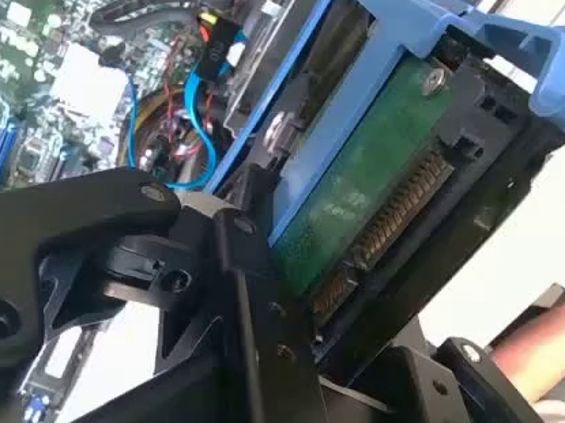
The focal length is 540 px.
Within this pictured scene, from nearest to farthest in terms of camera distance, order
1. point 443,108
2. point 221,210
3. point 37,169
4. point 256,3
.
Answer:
point 443,108, point 221,210, point 256,3, point 37,169

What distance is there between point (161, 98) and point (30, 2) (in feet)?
0.39

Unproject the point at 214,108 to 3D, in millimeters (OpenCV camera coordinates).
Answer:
(-42, -64, 336)

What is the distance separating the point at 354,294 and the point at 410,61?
0.165 ft

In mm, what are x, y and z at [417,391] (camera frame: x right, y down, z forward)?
(24, 32, 94)

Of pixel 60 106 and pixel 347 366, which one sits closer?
pixel 347 366

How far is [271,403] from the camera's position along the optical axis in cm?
7.1

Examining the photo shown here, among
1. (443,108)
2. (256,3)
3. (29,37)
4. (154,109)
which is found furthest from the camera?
(29,37)

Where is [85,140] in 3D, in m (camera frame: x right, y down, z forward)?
(-0.151, -0.054, 0.412)

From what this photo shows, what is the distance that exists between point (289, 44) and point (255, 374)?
20.8cm

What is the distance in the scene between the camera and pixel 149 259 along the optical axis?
109 millimetres

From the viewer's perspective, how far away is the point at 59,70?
0.39 m

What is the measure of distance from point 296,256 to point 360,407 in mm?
39

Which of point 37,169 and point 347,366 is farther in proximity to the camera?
point 37,169

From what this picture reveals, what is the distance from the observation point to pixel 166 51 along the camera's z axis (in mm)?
382

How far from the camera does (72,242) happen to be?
88 millimetres

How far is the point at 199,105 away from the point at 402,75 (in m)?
0.23

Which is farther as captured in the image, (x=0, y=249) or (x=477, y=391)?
(x=477, y=391)

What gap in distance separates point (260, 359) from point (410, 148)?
0.05 metres

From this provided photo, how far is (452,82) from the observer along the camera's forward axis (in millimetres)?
102

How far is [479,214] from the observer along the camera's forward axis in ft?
0.32

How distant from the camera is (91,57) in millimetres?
379

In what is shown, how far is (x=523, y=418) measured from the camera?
4.02 inches
